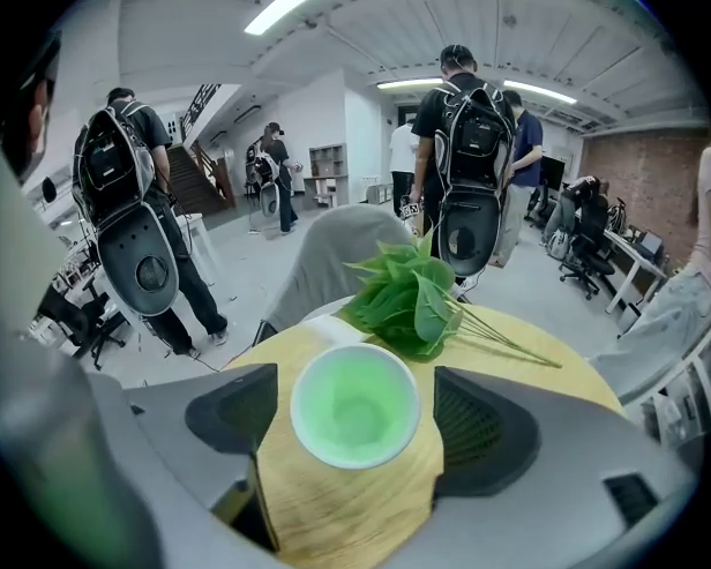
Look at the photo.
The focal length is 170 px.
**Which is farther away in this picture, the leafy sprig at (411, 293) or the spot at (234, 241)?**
The spot at (234, 241).

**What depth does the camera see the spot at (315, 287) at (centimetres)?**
About 50.5 cm.

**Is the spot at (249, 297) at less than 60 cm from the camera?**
No.

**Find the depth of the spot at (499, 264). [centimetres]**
About 165.8 cm.

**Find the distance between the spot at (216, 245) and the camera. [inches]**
About 98.4 in.

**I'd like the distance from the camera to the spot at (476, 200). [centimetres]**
About 68.8 cm.

